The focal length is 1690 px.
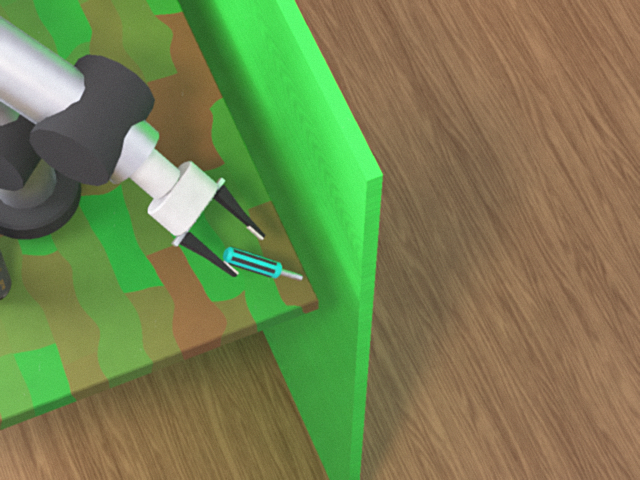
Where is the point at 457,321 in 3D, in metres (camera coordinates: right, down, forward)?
(0.260, 0.154, 3.194)

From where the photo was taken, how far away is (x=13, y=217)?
220.1 cm

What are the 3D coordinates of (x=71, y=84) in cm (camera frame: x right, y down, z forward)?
(-28.9, -18.1, 196.4)

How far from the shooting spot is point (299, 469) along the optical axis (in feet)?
10.03

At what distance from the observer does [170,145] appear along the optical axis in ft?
7.52

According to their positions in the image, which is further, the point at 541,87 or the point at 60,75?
the point at 541,87

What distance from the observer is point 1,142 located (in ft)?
6.70

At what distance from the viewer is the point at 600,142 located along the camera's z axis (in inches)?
133.01

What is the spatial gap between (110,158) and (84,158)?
0.03m

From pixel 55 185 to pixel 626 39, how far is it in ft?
5.39

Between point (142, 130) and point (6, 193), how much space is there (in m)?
0.27

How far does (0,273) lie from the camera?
2131 mm

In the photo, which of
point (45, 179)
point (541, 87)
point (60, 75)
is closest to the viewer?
point (60, 75)

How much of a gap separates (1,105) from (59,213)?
217 millimetres

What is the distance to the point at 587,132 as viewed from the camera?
3389mm

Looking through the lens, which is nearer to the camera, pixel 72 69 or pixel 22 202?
pixel 72 69

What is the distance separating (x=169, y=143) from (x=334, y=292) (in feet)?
1.02

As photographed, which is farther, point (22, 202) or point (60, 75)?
point (22, 202)

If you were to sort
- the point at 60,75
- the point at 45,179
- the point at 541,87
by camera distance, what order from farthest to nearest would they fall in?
the point at 541,87, the point at 45,179, the point at 60,75

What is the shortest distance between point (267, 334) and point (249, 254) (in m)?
1.06

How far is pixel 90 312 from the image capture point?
2.18m

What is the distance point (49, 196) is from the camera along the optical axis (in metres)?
2.21

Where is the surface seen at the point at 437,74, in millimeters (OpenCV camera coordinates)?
(240, -338, 3452)
